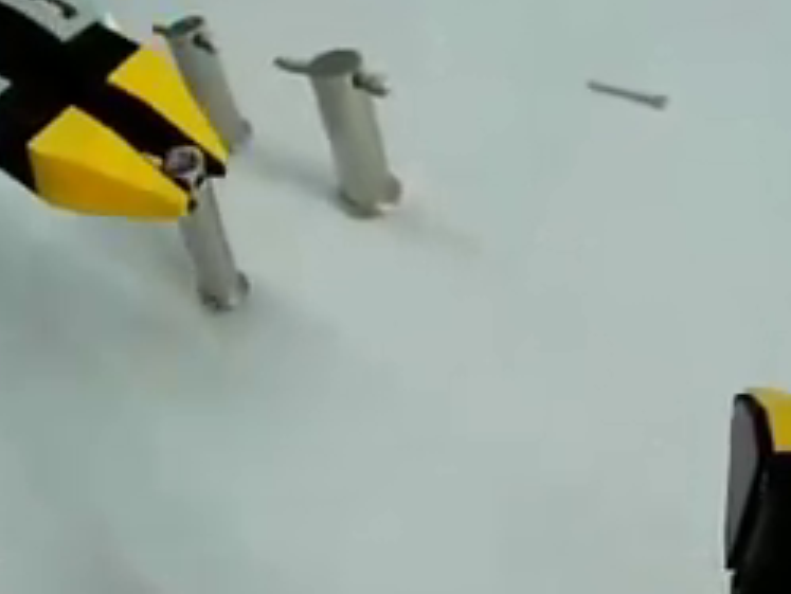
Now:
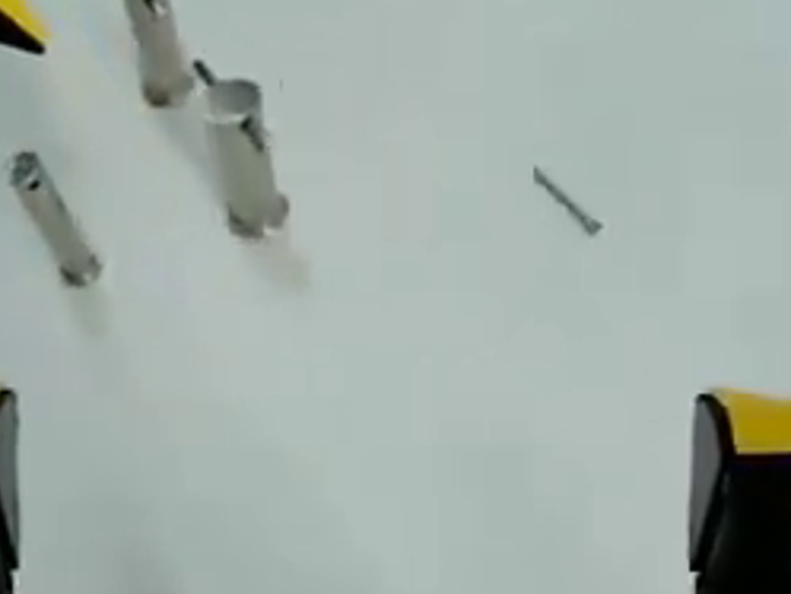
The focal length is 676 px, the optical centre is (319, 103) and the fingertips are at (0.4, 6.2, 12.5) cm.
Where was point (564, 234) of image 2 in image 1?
[636, 117]
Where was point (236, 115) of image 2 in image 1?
[344, 76]
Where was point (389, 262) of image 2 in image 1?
[511, 185]
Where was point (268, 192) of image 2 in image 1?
[380, 171]
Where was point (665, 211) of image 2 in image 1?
[703, 72]
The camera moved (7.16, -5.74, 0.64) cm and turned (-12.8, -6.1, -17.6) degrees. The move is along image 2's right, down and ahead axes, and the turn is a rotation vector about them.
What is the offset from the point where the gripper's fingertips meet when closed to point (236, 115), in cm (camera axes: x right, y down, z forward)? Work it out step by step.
Match in image 1: (344, 76)
Lens distortion: small
Without the rotation = (344, 76) rotated by (12.8, 6.1, 17.6) degrees = (449, -57)
Shift in x = 449 - 236 = 213 px
Pixels from centre = 449 - 319 = 130 px
Depth = (focal length × move right - pixels from centre × move ahead) / shift = (676 × 7.16 - 130 × 0.64) / 213 = (4840.16 - 83.2) / 213 = 4756.96 / 213 = 22.3 cm
Right of the camera = (x - centre x) × depth / focal length = (236 - 319) × 22.3 / 676 = -2.7 cm
Down from the camera = (y - centre y) × depth / focal length = (115 - 103) × 22.3 / 676 = 0.4 cm
Offset = (right, down, depth) - fingertips = (-2.7, 0.4, 22.3) - (0.4, 6.2, 12.5) = (-3.1, -5.8, 9.8) cm
Would closing now pinch that exact spot? no
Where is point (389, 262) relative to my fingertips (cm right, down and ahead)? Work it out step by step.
Match in image 1: (511, 185)
Lens distortion: small
Without the rotation = (511, 185) rotated by (12.8, 6.1, 17.6) degrees = (576, 103)
Shift in x = 576 - 389 = 187 px
Pixels from centre = 576 - 319 = 257 px
Depth = (focal length × move right - pixels from centre × move ahead) / shift = (676 × 7.16 - 257 × 0.64) / 187 = (4840.16 - 164.48) / 187 = 4675.68 / 187 = 25.0 cm
Right of the camera = (x - centre x) × depth / focal length = (389 - 319) × 25.0 / 676 = 2.6 cm
Down from the camera = (y - centre y) × depth / focal length = (262 - 103) × 25.0 / 676 = 5.9 cm
Offset = (right, down, depth) - fingertips = (2.6, 5.9, 25.0) - (0.4, 6.2, 12.5) = (2.2, -0.3, 12.5) cm
Would closing now pinch that exact spot? no
